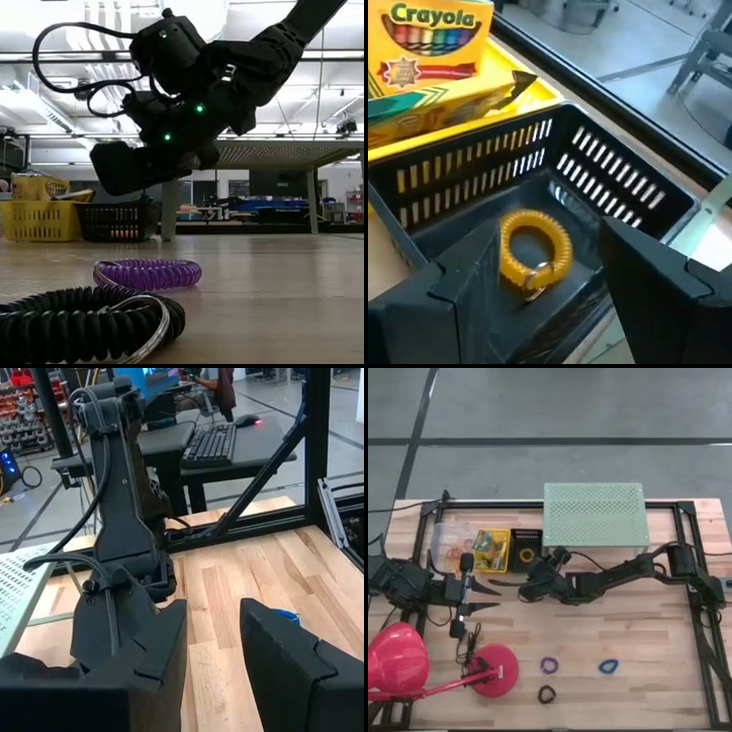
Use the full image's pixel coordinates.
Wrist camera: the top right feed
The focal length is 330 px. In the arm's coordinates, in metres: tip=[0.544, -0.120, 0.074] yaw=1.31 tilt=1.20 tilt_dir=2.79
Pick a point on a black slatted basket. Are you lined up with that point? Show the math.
Black slatted basket: pixel (507, 167)
Going straight down, the gripper lands at: (511, 333)
Error right in the picture ≈ -0.009 m
Error up in the picture ≈ 0.097 m
Picture right, in the arm's axes = (cos(yaw), sin(yaw)) = (cos(1.31), sin(1.31)) = (0.258, 0.966)
Picture up, in the arm's axes = (-sin(yaw), cos(yaw)) = (-0.966, 0.258)
Move = error right × picture right + error up × picture up = -0.009 × (0.258, 0.966) + 0.097 × (-0.966, 0.258) = (-0.096, 0.016) m
Goal = tip + move = (0.544, -0.120) + (-0.096, 0.016) = (0.448, -0.104) m
Length of the move = √((-0.096)² + 0.016²) = 0.097 m
Lined up (within 0.02 m)? 0.097 ≥ 0.02, so no
